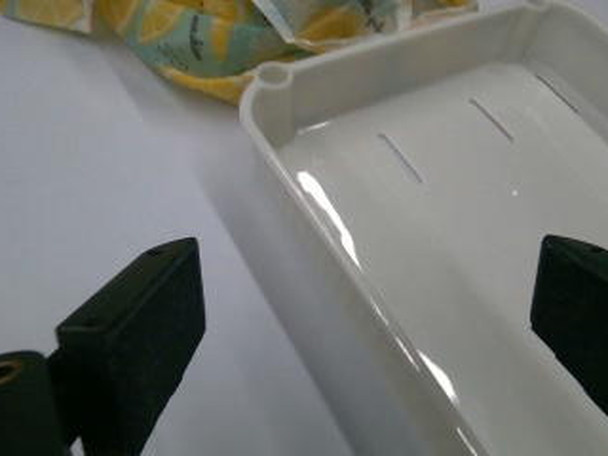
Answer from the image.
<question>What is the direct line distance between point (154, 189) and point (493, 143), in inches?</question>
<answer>6.7</answer>
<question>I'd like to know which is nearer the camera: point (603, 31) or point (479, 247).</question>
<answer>point (479, 247)</answer>
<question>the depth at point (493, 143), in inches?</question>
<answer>8.4</answer>
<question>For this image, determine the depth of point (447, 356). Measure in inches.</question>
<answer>6.2</answer>
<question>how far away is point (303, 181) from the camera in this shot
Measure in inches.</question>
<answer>7.6</answer>
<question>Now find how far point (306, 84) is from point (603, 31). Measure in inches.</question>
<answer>6.6</answer>
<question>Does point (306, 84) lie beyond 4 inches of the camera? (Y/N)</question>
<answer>Y</answer>
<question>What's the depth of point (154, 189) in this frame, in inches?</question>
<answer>7.4</answer>
